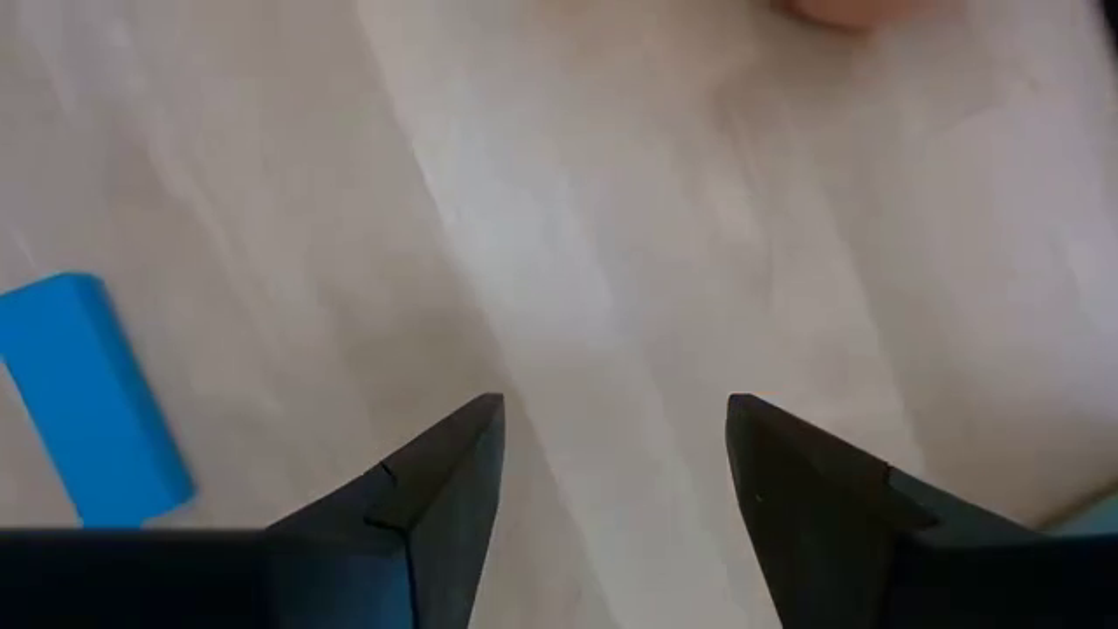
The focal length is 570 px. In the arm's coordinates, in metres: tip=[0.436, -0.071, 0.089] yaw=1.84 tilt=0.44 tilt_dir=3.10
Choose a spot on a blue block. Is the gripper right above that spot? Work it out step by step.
Blue block: at (86, 409)
Spot straight below the gripper: (558, 385)
Error right in the picture ~ -0.140 m
Error up in the picture ~ -0.005 m
Picture right, in the arm's axes = (cos(yaw), sin(yaw)) = (cos(1.84), sin(1.84)) = (-0.266, 0.964)
Picture up, in the arm's axes = (-sin(yaw), cos(yaw)) = (-0.964, -0.266)
Move = error right * picture right + error up * picture up = -0.140 * (-0.266, 0.964) + (-0.005) * (-0.964, -0.266) = (0.042, -0.134) m
New position = tip + move = (0.436, -0.071) + (0.042, -0.134) = (0.478, -0.205) m
Length of the move = sqrt(0.042**2 + (-0.134)**2) = 0.140 m
Lined up (within 0.02 m)? 0.140 >= 0.02, so no
